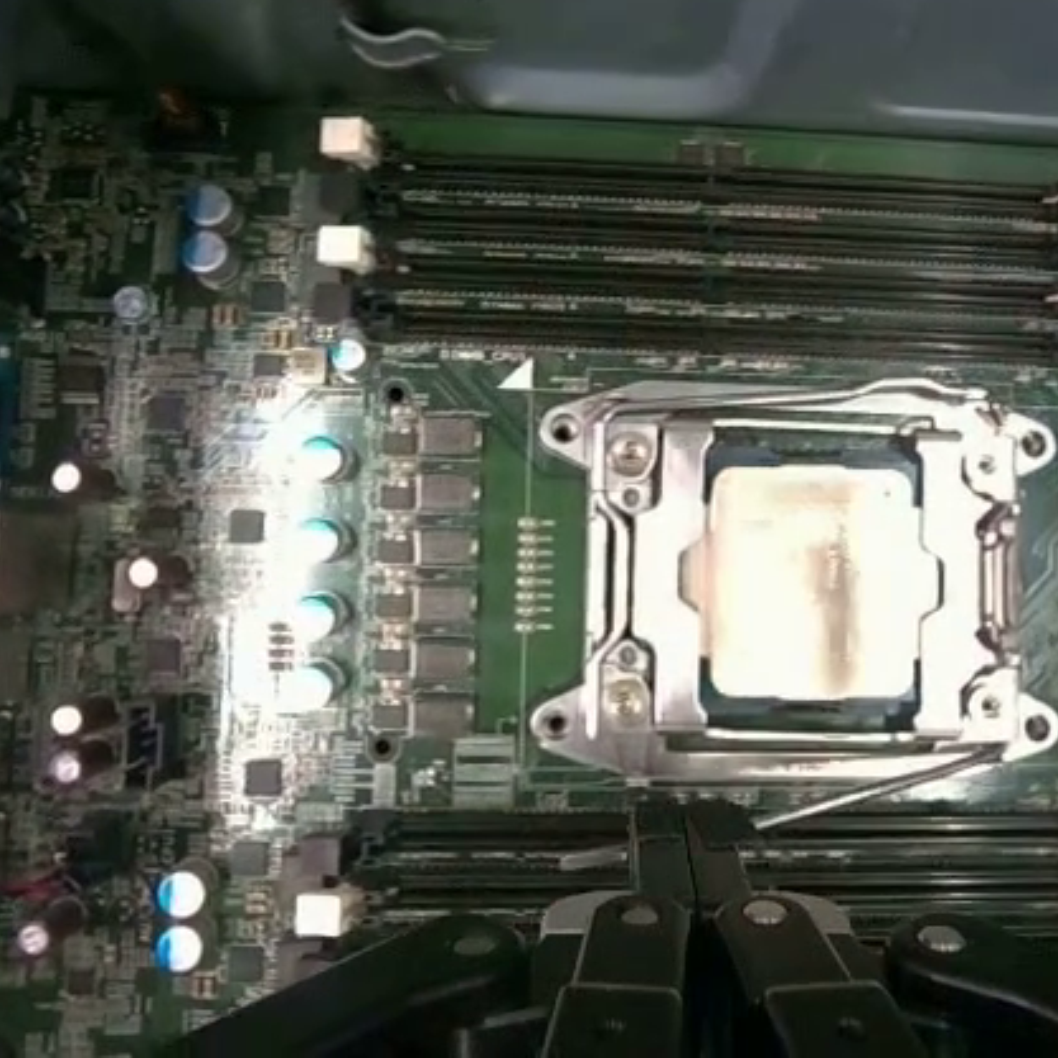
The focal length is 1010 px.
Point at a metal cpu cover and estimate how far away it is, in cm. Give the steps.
Pixel: (843, 577)
Edges: (590, 583), (1017, 579)
Size in the image = √((1017 - 590)² + (583 - 579)²) = 427 px
Physical size ≈ 8.2 cm
Depth = focal length × physical size / size in the image = 1010 × 8.2 / 427 = 19.4 cm
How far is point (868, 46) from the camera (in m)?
0.176
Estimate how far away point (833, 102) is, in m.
0.196
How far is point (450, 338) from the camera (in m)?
0.192
